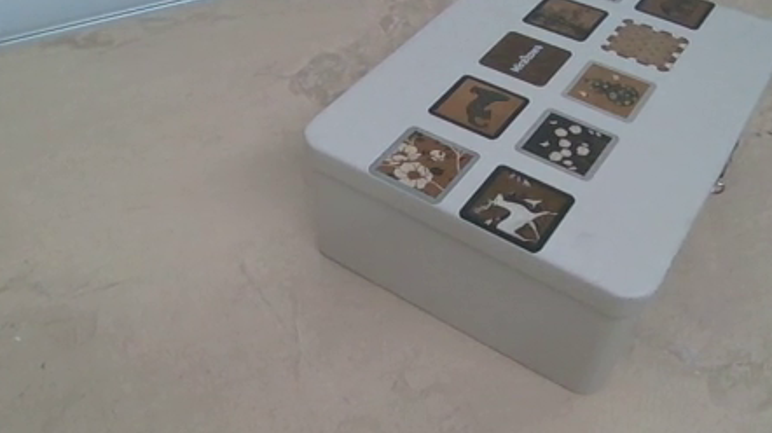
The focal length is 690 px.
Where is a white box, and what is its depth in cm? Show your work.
Location: (577, 131)
Edges: (394, 54), (694, 218)
Apparent size = sqrt((694 - 394)^2 + (218 - 54)^2) = 342 px
Physical size ≈ 17.4 cm
Distance = focal length * physical size / apparent size = 690 * 17.4 / 342 = 35.1 cm
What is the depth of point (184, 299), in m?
0.368
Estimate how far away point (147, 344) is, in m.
0.348
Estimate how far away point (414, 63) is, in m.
0.363
